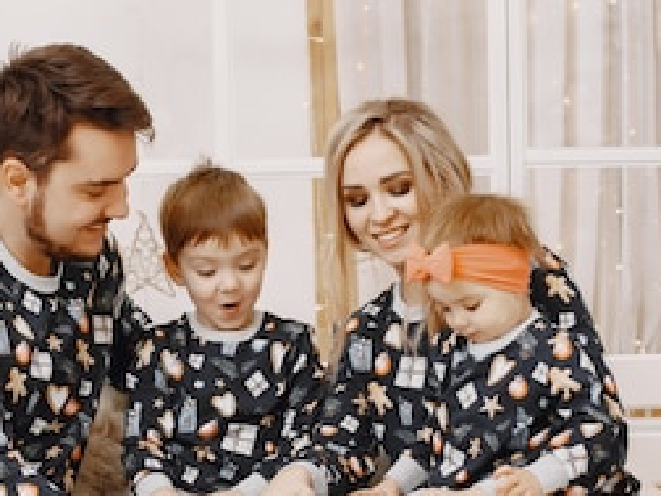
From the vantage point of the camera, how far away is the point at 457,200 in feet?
7.83

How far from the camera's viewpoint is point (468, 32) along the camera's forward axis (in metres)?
3.40

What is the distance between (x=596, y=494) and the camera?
2.42m

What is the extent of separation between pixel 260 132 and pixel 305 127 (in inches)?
3.4

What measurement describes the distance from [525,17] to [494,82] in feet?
0.61

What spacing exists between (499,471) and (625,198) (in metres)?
1.29

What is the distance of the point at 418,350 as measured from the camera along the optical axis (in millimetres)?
2530

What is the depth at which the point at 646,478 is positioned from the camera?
2964 mm

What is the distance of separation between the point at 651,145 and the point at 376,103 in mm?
990

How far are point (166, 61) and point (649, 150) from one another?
0.93 meters

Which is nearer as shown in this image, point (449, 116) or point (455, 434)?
point (455, 434)

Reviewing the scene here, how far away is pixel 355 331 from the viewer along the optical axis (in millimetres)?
2595

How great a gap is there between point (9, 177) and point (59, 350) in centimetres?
25

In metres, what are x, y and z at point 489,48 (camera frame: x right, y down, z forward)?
(0.30, -0.37, 3.31)

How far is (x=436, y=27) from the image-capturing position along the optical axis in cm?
341

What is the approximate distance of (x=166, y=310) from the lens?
3.20 meters

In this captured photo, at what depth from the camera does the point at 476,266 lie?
2335 mm

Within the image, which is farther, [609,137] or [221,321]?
[609,137]

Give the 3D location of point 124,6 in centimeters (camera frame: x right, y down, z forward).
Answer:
(-38, -45, 328)

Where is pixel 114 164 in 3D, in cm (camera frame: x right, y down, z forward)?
(-29, -11, 235)

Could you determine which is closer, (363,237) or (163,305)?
(363,237)
